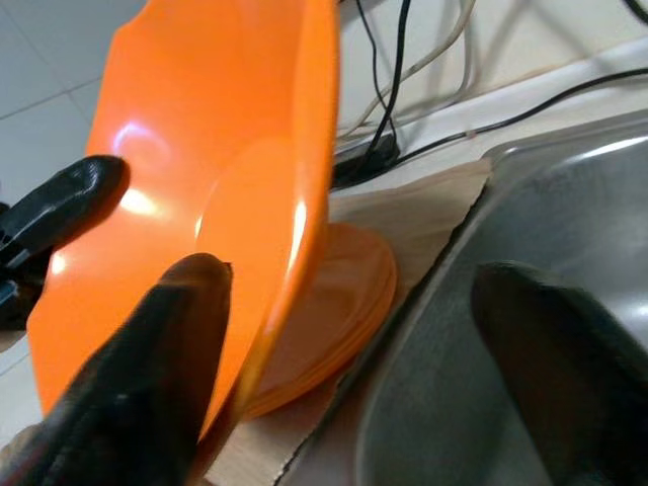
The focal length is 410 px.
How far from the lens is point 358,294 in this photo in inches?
10.36

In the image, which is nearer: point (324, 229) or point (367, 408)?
point (324, 229)

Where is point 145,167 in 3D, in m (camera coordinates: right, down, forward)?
(-0.094, -0.037, 0.217)

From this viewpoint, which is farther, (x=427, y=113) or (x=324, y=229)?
(x=427, y=113)

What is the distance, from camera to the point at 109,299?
0.672 feet

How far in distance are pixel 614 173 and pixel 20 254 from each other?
389 millimetres

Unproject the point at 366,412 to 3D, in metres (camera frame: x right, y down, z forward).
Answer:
(0.022, 0.090, 0.211)

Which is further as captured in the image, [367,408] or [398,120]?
[398,120]

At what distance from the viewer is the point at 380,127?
473mm

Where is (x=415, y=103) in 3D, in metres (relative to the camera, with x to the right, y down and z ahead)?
(0.111, -0.161, 0.490)

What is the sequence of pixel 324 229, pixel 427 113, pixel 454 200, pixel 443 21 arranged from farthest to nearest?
pixel 427 113, pixel 443 21, pixel 454 200, pixel 324 229

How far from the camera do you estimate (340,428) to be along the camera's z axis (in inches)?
8.10

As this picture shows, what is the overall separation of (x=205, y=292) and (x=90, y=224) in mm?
166

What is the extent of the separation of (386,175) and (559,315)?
441 mm

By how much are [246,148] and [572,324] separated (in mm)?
159

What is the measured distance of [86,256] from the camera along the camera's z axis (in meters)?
0.213

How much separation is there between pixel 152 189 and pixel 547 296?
0.198 metres

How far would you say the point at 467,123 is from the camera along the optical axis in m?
0.454

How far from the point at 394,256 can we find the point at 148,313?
9.69 inches

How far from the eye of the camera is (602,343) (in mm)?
64

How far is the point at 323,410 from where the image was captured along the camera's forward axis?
0.691 ft

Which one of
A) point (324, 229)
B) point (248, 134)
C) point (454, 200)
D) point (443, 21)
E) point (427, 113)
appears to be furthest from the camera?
point (427, 113)

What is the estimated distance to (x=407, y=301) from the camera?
0.263 m
